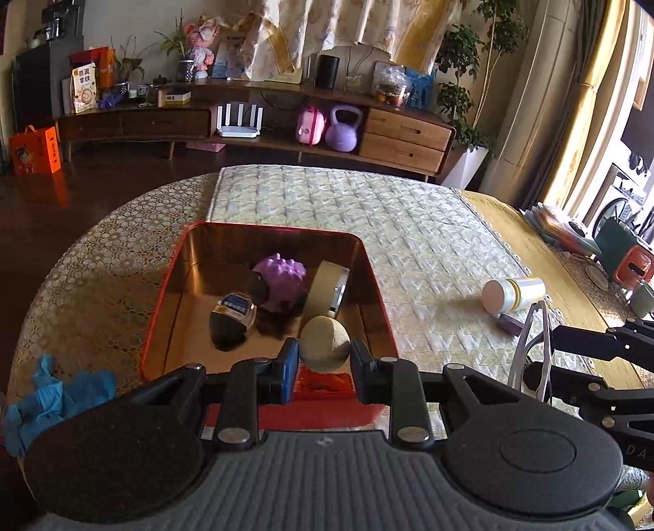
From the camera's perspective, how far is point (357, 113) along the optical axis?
4.936 feet

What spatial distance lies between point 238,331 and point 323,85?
1750 millimetres

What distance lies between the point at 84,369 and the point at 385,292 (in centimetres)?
33.7

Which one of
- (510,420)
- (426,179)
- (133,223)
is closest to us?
(510,420)

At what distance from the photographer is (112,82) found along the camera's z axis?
4.487ft

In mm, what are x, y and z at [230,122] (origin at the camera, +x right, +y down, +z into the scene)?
(-551, -888, 1607)

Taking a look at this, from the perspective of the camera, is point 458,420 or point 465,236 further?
point 465,236

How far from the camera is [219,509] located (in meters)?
0.04

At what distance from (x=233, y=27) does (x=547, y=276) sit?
1.87m

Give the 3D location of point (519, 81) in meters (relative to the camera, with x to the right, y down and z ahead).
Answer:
(1.225, -1.197, 1.339)

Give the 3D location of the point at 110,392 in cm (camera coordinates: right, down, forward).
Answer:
(-16.1, 9.1, 17.7)

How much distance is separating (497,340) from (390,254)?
0.616 feet

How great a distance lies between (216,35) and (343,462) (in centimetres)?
202.5

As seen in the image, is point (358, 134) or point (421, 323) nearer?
point (421, 323)

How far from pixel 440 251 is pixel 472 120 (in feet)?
5.42

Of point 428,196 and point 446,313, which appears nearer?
point 446,313

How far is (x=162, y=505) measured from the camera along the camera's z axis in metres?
0.04

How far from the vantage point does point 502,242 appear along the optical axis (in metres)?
0.52

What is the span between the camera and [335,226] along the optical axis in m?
0.45

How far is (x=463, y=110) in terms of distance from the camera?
154.8 centimetres

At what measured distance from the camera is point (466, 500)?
0.129 ft

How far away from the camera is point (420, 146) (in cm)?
158.3

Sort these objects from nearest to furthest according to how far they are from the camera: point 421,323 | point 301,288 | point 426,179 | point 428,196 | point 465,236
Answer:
point 301,288
point 421,323
point 465,236
point 428,196
point 426,179
